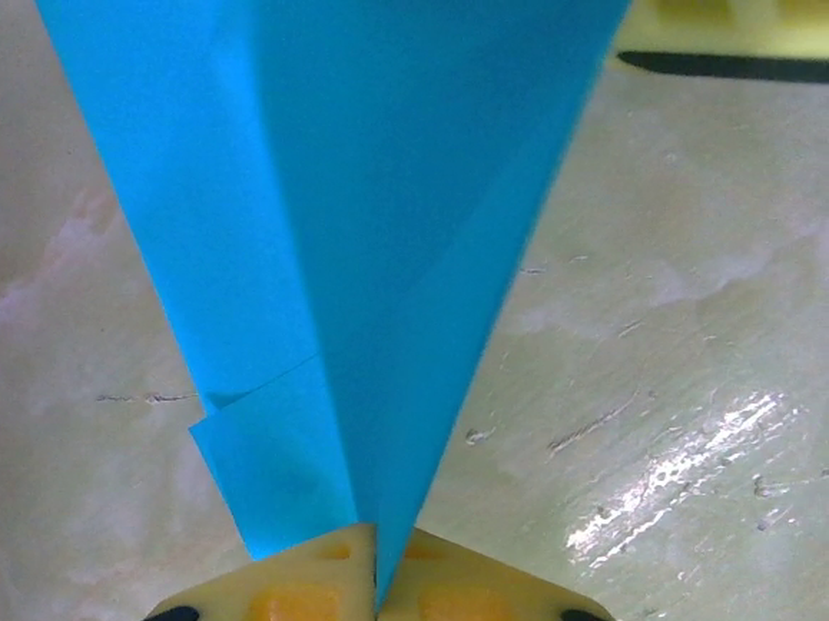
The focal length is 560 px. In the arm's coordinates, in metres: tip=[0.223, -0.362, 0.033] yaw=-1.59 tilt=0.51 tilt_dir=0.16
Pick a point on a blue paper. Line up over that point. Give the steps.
Blue paper: at (331, 168)
Spot straight below the gripper: (385, 494)
Gap right in the picture: about -0.010 m
Gap up in the picture: about 0.063 m
Picture right, in the arm's axes = (cos(yaw), sin(yaw)) = (cos(-1.59), sin(-1.59)) = (-0.019, -1.000)
Picture up, in the arm's axes = (-sin(yaw), cos(yaw)) = (1.000, -0.019)
Move = gap right * picture right + gap up * picture up = -0.010 * (-0.019, -1.000) + 0.063 * (1.000, -0.019) = (0.063, 0.009) m
Target = tip + move = (0.223, -0.362) + (0.063, 0.009) = (0.286, -0.353) m
Distance to move = sqrt(0.063^2 + 0.009^2) = 0.064 m
Already lined up (within 0.02 m)? 0.064 >= 0.02, so no
